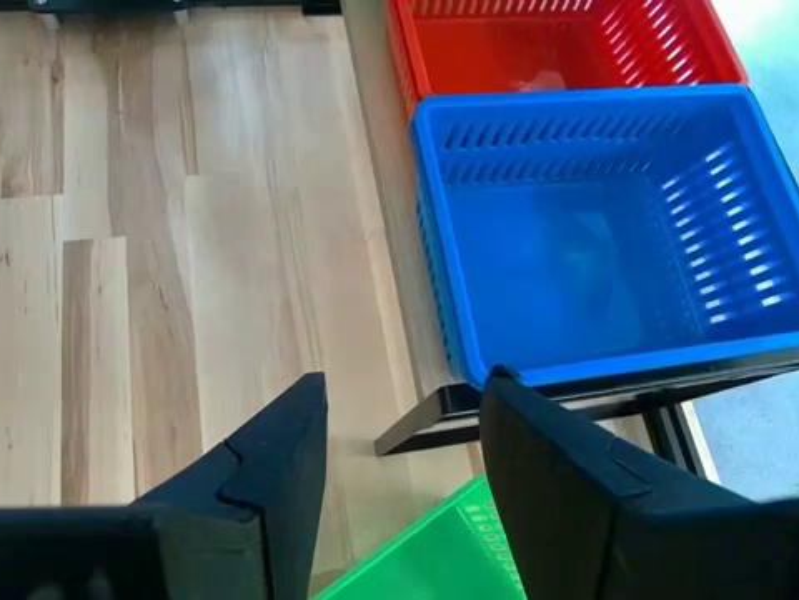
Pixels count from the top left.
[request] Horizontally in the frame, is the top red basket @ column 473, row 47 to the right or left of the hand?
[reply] right
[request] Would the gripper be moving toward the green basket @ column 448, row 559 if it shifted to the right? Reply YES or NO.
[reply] YES
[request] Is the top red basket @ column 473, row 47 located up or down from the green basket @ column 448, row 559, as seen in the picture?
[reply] up
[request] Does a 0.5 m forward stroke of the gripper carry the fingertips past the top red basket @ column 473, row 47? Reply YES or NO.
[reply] YES
